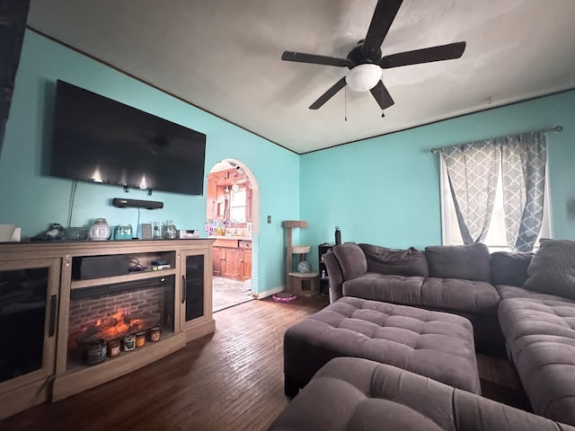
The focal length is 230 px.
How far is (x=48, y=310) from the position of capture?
4.84 ft

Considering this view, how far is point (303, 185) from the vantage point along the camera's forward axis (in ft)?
15.1

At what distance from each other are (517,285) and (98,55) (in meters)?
4.57

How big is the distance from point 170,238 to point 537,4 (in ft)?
11.2

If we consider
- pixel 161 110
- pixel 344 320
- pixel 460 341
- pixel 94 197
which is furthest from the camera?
pixel 161 110

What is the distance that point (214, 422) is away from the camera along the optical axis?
128 cm

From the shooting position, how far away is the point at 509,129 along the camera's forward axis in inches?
111

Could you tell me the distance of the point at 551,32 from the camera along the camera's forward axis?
1819 mm

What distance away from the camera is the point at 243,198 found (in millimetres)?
5500

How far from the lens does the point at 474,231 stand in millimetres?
2902

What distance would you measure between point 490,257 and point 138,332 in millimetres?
3604

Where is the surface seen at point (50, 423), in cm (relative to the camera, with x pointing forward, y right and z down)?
(127, -131, 115)

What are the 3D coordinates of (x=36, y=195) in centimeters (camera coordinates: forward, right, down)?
(174, -189, -15)

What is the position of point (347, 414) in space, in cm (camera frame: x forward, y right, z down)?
(72, 19, 62)

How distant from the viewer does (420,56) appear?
5.34 ft

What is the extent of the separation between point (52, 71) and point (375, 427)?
9.91 ft

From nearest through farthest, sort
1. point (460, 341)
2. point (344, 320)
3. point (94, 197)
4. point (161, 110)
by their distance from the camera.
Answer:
point (460, 341) → point (344, 320) → point (94, 197) → point (161, 110)

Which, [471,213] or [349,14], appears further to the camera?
[471,213]

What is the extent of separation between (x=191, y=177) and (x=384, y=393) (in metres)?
2.60

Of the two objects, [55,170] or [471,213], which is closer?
[55,170]

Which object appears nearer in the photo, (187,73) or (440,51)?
(440,51)

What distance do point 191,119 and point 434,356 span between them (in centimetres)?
313

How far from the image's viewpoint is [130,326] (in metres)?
2.04
